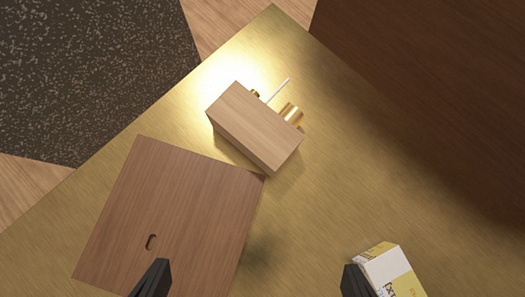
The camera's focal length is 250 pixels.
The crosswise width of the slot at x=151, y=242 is 0.010 metres.
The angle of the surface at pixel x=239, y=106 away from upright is 90 deg.
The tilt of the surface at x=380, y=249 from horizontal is 90 deg.
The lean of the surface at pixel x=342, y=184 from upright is 90 deg.
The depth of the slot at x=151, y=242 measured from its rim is 0.007 metres.
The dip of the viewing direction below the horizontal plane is 77 deg.
